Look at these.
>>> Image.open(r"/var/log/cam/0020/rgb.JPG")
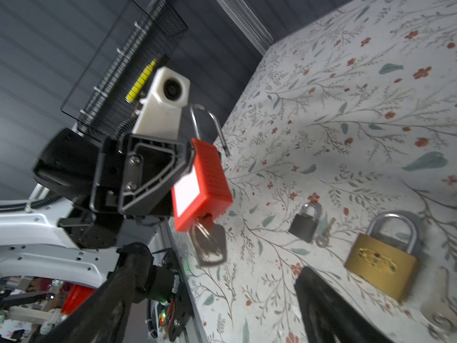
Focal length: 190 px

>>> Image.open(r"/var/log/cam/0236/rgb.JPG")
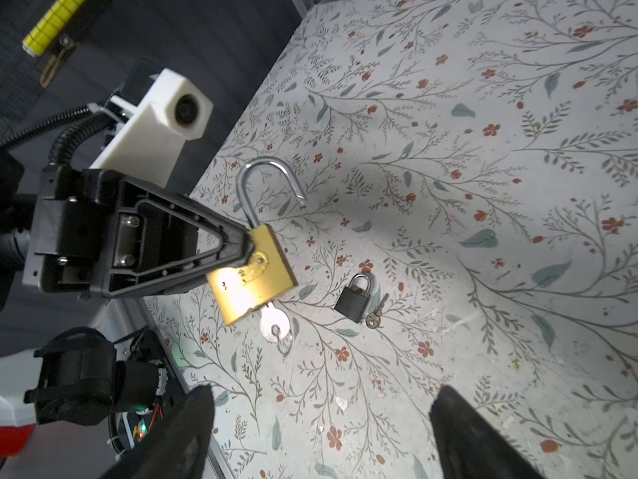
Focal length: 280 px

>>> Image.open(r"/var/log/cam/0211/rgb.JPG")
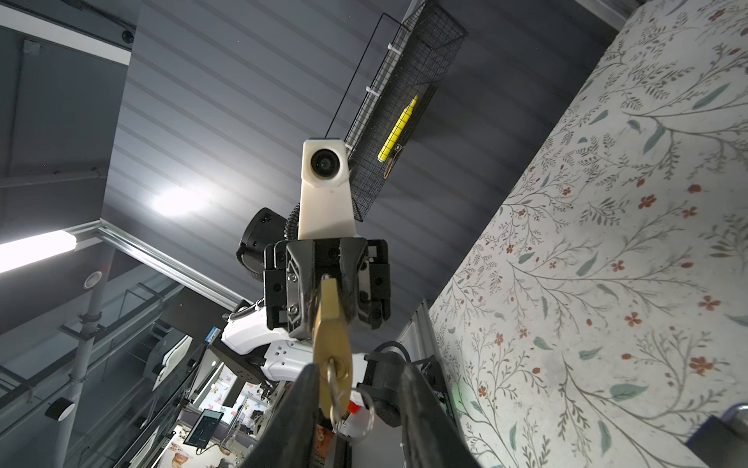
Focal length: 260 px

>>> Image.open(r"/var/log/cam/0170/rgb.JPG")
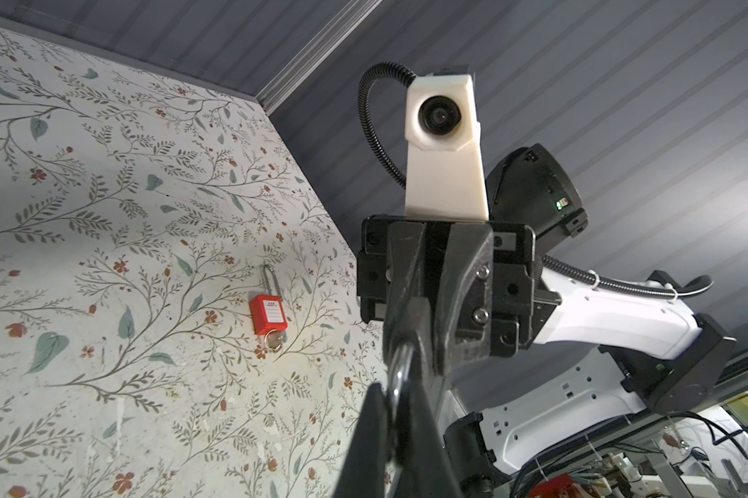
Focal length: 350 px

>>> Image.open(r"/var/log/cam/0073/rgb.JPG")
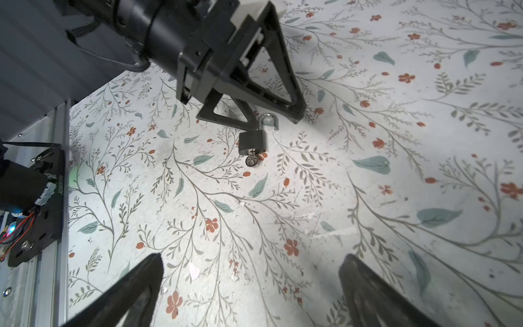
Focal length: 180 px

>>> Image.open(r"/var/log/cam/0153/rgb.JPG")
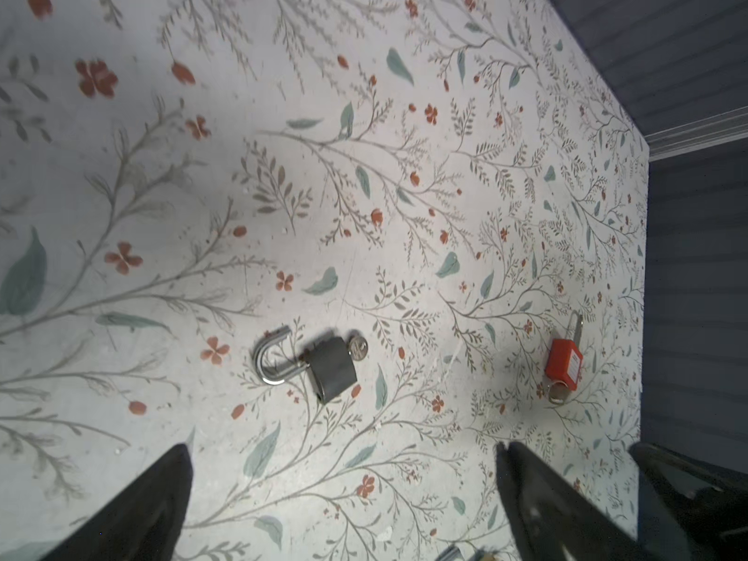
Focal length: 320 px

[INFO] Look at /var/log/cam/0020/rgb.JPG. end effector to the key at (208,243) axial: 0.016 meters
